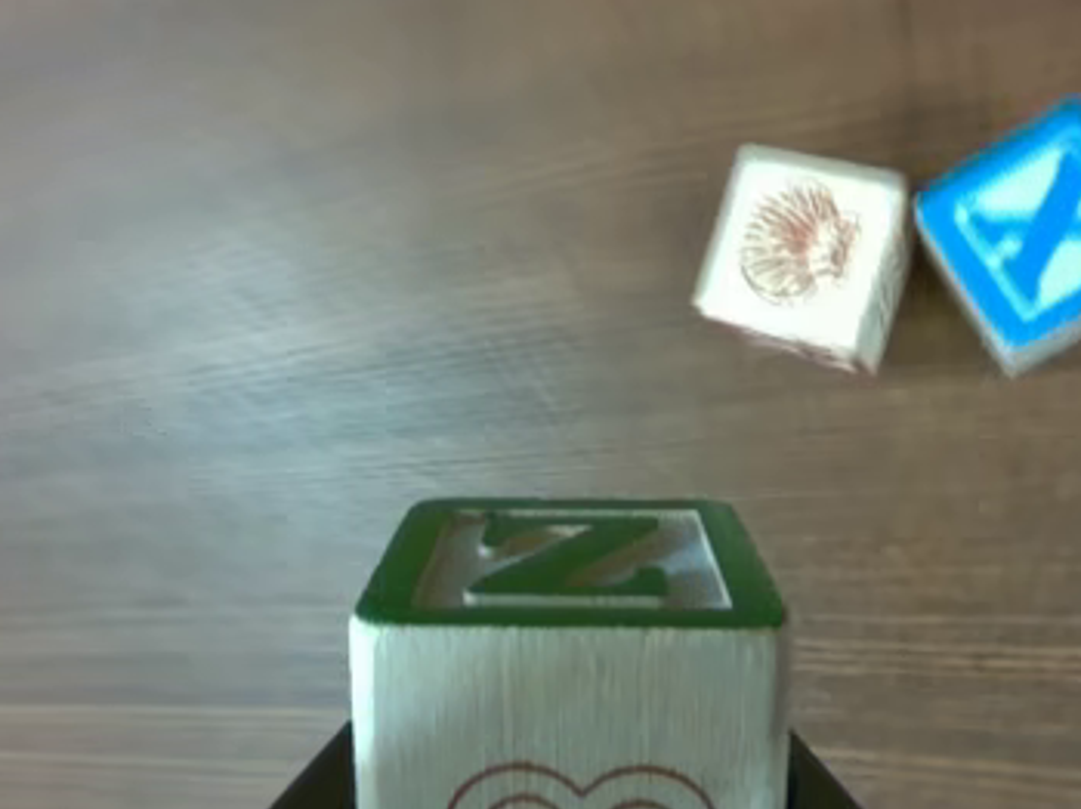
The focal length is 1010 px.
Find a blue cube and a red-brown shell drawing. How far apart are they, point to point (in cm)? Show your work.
Blue cube: pixel (1048, 226), depth ≈ 16.0 cm
Red-brown shell drawing: pixel (801, 242), depth ≈ 17.6 cm
Difference in the image plane ≈ 3.6 cm
Depth difference = 17.6 − 16.0 = 1.6 cm
Distance = √(difference in the image plane² + depth difference²) = √(3.6² + 1.6²) = 3.9 cm
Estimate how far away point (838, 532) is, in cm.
19.8
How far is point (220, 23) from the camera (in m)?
0.278
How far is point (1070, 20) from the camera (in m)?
0.189
